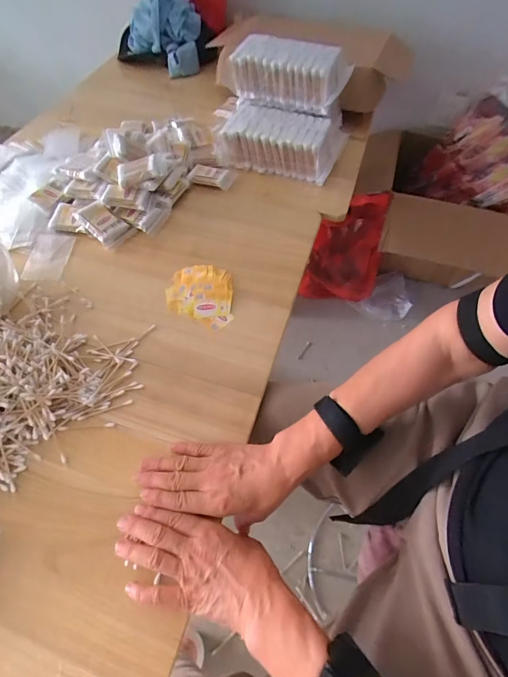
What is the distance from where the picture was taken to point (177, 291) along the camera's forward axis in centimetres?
55.6

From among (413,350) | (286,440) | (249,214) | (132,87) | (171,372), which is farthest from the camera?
(132,87)

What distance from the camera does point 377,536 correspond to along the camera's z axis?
45.4 centimetres

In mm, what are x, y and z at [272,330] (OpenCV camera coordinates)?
(28, -11, 526)

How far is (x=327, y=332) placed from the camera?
112.0cm

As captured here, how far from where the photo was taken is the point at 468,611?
0.28m

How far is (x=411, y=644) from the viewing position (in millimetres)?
326

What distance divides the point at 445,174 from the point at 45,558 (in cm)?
124.2

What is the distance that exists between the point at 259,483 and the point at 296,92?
0.75 m

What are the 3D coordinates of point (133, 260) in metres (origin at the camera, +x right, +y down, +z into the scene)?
(-0.208, -0.134, 0.601)

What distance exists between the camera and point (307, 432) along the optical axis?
14.64 inches

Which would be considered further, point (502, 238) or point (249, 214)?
point (502, 238)

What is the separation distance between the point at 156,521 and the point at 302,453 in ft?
0.57

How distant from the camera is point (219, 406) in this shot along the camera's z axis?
46.2 centimetres

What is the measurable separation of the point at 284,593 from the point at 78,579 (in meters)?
0.22

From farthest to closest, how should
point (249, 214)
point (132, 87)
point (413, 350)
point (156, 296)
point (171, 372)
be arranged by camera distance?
1. point (132, 87)
2. point (249, 214)
3. point (156, 296)
4. point (171, 372)
5. point (413, 350)

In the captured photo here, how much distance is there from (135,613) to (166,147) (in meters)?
0.76

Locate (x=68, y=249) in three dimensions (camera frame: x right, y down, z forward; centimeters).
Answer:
(-32.1, -15.4, 60.4)

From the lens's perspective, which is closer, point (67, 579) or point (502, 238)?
point (67, 579)

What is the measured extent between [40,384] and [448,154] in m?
1.25

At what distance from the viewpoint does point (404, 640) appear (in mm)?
330

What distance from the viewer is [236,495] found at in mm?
374

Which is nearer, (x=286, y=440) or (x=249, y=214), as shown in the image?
(x=286, y=440)
